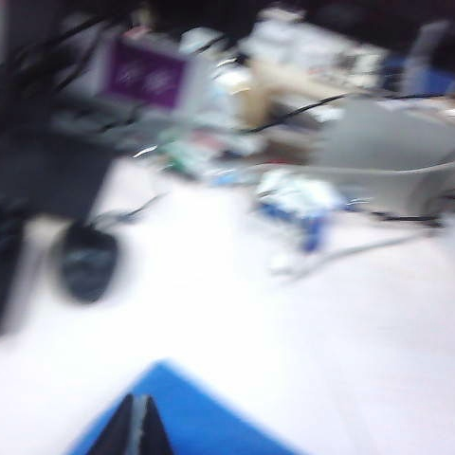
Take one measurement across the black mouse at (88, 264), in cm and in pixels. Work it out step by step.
Real size ≈ 4.7 cm
Endpoints: (60, 255), (112, 272)
Size in pixels = √((112 − 60)² + (272 − 255)²) = 55 px
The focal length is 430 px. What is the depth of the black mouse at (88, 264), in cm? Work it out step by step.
Depth = focal length × real size / size in pixels = 430 × 4.7 / 55 = 36.7 cm
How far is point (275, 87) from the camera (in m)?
0.70
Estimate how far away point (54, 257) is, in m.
0.38
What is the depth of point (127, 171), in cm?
60.2
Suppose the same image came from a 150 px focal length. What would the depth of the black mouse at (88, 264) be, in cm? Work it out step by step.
Depth = focal length × real size / size in pixels = 150 × 4.7 / 55 = 12.8 cm
